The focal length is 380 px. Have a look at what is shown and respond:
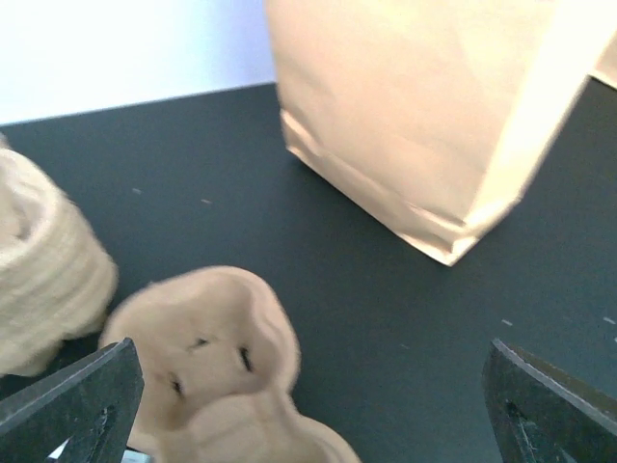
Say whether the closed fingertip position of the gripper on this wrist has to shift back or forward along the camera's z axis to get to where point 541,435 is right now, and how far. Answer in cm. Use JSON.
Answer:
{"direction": "back", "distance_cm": 1.7}

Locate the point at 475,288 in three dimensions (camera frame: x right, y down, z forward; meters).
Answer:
(0.132, 0.044, 0.300)

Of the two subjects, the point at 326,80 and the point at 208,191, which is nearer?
the point at 326,80

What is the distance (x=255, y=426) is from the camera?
0.185m

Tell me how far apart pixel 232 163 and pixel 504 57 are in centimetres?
29.0

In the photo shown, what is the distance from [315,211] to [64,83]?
0.367 m

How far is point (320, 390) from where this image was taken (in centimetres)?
24.5

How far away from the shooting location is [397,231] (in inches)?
13.10

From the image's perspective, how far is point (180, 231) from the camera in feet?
1.122

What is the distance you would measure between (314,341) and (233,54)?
1.349 ft

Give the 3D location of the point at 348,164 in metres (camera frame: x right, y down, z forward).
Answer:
(0.033, -0.059, 0.325)

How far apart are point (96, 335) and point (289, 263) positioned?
0.500 feet

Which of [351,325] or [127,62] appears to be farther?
[127,62]

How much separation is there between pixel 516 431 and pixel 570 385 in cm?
2.0

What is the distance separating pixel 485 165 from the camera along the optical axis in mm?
226

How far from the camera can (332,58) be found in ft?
0.865

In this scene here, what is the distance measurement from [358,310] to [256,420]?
122mm

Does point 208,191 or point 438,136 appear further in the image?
point 208,191

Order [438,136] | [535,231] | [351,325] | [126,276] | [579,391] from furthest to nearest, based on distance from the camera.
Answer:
1. [535,231]
2. [126,276]
3. [351,325]
4. [438,136]
5. [579,391]

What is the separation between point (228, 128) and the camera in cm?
45.8

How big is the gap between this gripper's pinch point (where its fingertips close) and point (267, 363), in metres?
0.140

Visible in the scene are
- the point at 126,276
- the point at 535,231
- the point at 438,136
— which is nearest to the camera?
the point at 438,136

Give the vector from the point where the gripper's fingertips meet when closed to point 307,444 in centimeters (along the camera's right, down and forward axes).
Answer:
(-0.2, 7.0, 8.8)

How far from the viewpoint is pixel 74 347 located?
0.264 m

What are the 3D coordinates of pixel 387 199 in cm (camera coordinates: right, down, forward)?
(6.4, -2.8, 31.2)

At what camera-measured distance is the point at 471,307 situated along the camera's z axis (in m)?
0.288

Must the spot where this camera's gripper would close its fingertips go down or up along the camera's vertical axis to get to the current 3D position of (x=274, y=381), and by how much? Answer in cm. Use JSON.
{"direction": "down", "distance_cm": 4.7}
